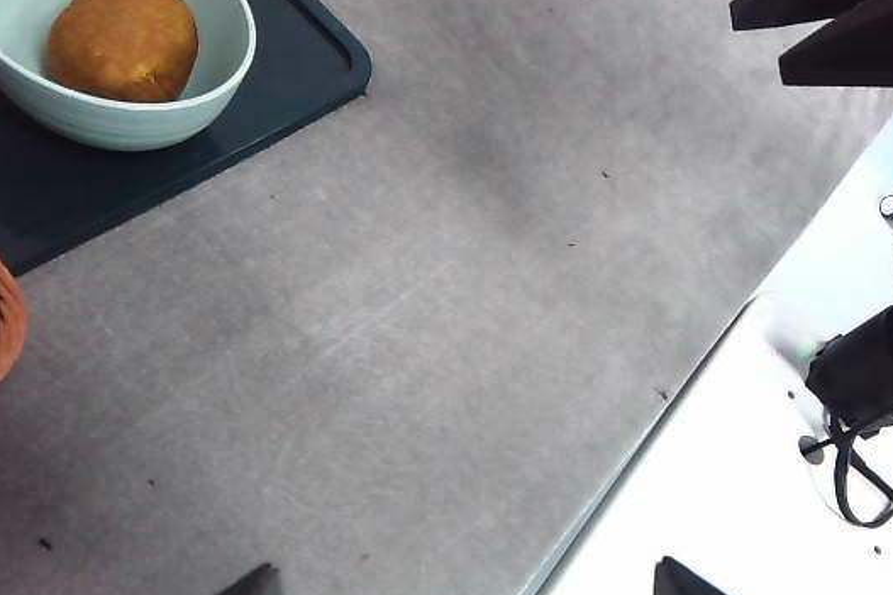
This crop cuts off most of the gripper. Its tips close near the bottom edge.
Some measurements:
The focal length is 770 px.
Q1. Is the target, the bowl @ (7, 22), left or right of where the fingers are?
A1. Left.

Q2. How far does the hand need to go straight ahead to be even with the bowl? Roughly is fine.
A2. About 0.28 m, forward only.

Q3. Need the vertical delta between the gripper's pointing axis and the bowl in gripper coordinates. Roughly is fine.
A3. Jog 0.11 m up.

